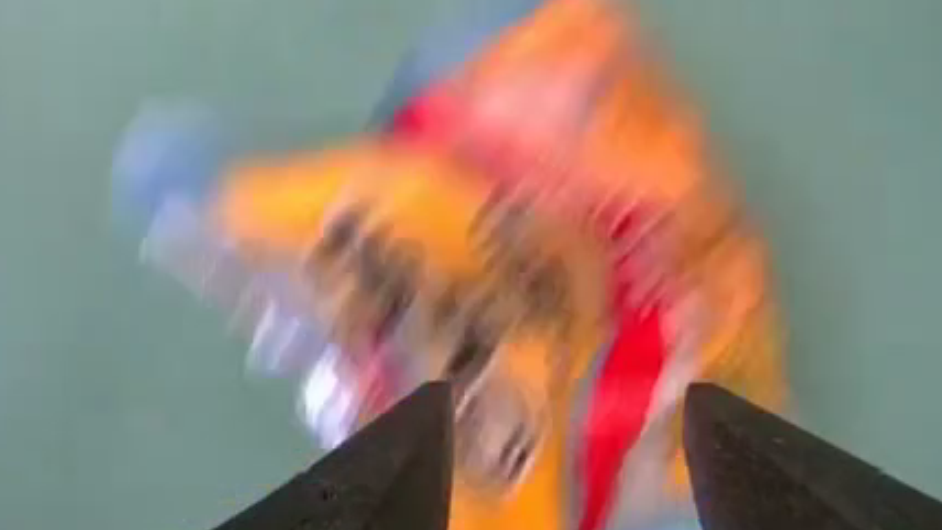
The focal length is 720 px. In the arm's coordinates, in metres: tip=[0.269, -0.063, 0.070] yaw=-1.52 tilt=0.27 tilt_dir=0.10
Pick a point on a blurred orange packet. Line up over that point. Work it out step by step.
Blurred orange packet: pixel (522, 304)
Going straight down, the gripper lands at: (554, 352)
Gap right in the image ≈ -0.007 m
Gap up in the image ≈ 0.011 m
Image right, in the arm's axes = (cos(yaw), sin(yaw)) = (cos(-1.52), sin(-1.52)) = (0.051, -0.999)
Image up, in the arm's axes = (-sin(yaw), cos(yaw)) = (0.999, 0.051)
Move = gap right * image right + gap up * image up = -0.007 * (0.051, -0.999) + 0.011 * (0.999, 0.051) = (0.011, 0.008) m
Goal = tip + move = (0.269, -0.063) + (0.011, 0.008) = (0.280, -0.055) m
Length of the move = sqrt(0.011^2 + 0.008^2) = 0.014 m
Lined up before moving (within 0.02 m)? 0.014 < 0.02, so yes
